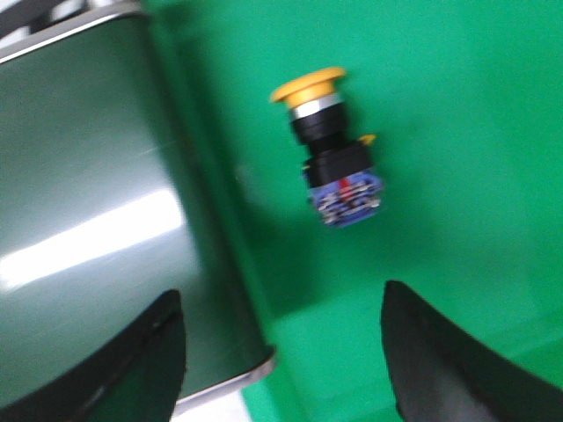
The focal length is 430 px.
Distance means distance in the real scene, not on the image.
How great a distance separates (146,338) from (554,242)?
9.60 inches

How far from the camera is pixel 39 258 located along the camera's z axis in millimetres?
176

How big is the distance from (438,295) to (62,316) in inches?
7.57

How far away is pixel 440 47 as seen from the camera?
241 mm

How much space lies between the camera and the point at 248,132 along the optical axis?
24.3cm

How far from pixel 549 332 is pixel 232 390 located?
7.43 inches

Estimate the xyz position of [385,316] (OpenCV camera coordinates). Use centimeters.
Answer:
(2.7, 2.9, 11.0)

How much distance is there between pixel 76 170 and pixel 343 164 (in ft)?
0.389

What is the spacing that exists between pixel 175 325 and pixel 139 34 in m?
0.133

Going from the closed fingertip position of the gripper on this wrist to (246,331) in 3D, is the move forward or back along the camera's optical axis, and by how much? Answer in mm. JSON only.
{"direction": "forward", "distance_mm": 67}

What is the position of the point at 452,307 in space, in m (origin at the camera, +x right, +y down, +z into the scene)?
(0.099, 0.061, 0.249)

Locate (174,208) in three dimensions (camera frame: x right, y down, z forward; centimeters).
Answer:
(-4.3, 0.3, 17.8)

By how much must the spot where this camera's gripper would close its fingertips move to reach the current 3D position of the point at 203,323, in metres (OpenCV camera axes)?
(-0.034, 0.019, 0.062)

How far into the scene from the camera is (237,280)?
188 millimetres

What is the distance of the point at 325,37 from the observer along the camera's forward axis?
24.1 centimetres

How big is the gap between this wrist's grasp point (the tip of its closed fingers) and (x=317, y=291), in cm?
13.3

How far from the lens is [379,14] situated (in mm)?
241

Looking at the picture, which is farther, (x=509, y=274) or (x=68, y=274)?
(x=509, y=274)

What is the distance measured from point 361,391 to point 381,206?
107mm

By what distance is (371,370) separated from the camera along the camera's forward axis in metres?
0.249

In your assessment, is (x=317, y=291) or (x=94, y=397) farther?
(x=317, y=291)

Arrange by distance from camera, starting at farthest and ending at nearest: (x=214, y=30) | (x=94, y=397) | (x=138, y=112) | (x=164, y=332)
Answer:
(x=214, y=30) → (x=138, y=112) → (x=164, y=332) → (x=94, y=397)

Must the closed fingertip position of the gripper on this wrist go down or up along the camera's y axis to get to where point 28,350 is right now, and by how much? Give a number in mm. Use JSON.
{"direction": "down", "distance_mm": 29}

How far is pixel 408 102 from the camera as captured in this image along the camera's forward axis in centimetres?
24.2

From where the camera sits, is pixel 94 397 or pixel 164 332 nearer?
pixel 94 397

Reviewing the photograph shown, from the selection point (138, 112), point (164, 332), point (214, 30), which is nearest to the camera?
point (164, 332)

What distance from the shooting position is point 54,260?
17.7 cm
